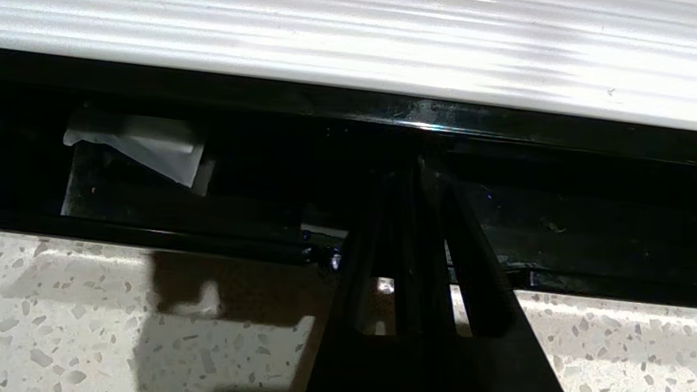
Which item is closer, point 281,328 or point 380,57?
point 380,57

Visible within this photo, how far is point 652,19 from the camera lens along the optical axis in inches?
4.26

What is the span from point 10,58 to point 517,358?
0.351ft

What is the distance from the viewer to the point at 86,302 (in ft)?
0.528

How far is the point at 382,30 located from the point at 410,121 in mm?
20

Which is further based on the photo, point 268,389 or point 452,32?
point 268,389

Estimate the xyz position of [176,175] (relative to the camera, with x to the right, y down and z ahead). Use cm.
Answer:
(-4.6, -0.6, 14.4)

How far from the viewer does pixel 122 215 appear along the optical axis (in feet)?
0.508

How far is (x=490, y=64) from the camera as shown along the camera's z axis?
105 millimetres

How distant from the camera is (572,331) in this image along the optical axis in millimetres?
160

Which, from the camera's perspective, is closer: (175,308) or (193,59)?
(193,59)

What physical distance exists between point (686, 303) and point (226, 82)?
10.4 centimetres

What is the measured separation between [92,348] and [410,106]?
0.121m

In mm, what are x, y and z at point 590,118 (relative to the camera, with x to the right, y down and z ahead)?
(48, -15, 104)

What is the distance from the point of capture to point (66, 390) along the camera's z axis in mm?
156

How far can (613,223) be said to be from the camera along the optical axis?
15.5cm

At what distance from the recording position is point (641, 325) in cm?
16.1

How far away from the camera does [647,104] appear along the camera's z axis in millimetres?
104

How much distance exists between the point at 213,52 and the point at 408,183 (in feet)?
0.165

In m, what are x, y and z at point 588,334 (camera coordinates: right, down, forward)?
(0.074, 0.043, 0.160)

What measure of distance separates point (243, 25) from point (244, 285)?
0.083 meters
